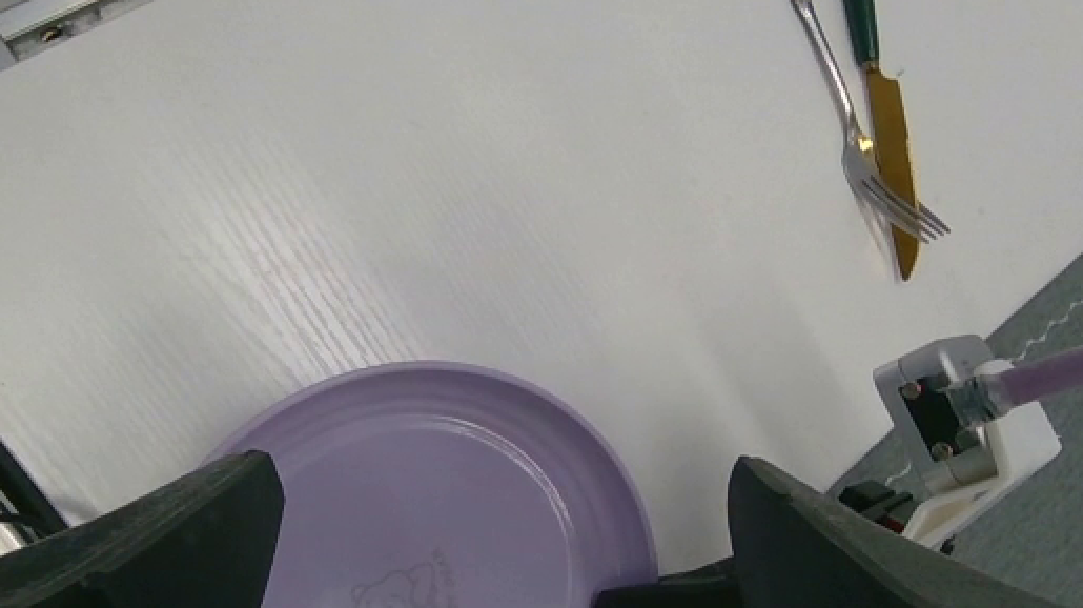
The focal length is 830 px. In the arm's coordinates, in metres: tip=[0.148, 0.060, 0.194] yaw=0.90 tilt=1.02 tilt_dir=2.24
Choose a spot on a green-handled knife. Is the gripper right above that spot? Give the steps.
Green-handled knife: at (880, 95)
Where the gripper would land: (355, 454)
Gap right in the image ≈ 0.267 m
Gap up in the image ≈ 0.189 m
Image right, in the arm's axes = (cos(yaw), sin(yaw)) = (cos(0.90), sin(0.90)) = (0.622, 0.783)
Image up, in the arm's axes = (-sin(yaw), cos(yaw)) = (-0.783, 0.622)
Move = gap right * image right + gap up * image up = 0.267 * (0.622, 0.783) + 0.189 * (-0.783, 0.622) = (0.018, 0.327) m
Goal = tip + move = (0.148, 0.060) + (0.018, 0.327) = (0.166, 0.387) m
Length of the move = sqrt(0.018^2 + 0.327^2) = 0.327 m
Lined up (within 0.02 m)? 0.327 >= 0.02, so no
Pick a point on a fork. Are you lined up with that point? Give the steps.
Fork: at (816, 43)
Where the gripper would land: (355, 454)
Gap right in the image ≈ 0.230 m
Gap up in the image ≈ 0.213 m
Image right, in the arm's axes = (cos(yaw), sin(yaw)) = (cos(0.90), sin(0.90)) = (0.622, 0.783)
Image up, in the arm's axes = (-sin(yaw), cos(yaw)) = (-0.783, 0.622)
Move = gap right * image right + gap up * image up = 0.230 * (0.622, 0.783) + 0.213 * (-0.783, 0.622) = (-0.024, 0.313) m
Goal = tip + move = (0.148, 0.060) + (-0.024, 0.313) = (0.124, 0.373) m
Length of the move = sqrt((-0.024)^2 + 0.313^2) = 0.314 m
Lined up (within 0.02 m)? 0.314 >= 0.02, so no
